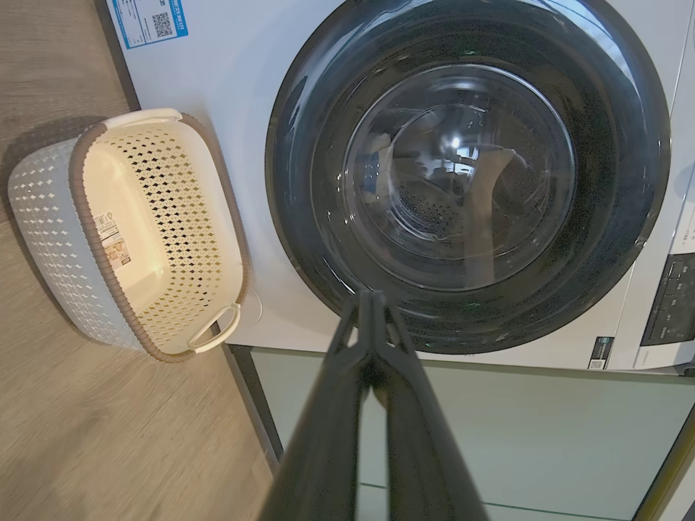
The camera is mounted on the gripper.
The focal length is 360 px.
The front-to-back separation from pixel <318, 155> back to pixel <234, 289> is 112 millimeters.
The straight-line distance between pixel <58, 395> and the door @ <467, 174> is 581 millimeters.
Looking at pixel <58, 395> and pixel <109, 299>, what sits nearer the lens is pixel <109, 299>.
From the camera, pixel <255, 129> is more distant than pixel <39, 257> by 83 millimeters.
